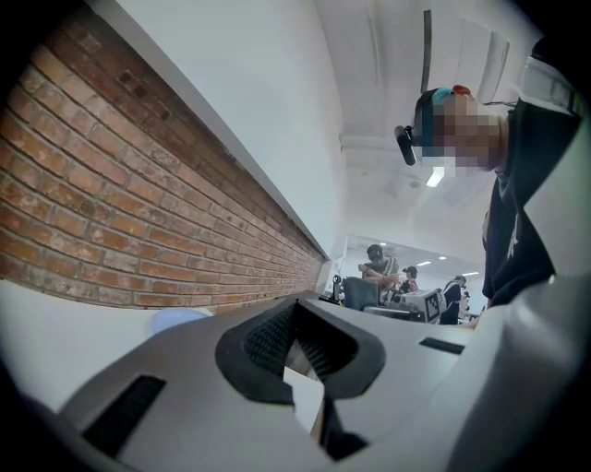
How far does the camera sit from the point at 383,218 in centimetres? 268 cm
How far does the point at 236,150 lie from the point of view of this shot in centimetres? 48 cm
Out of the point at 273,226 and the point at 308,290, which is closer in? the point at 273,226
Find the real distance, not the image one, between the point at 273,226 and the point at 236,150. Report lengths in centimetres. 57 cm
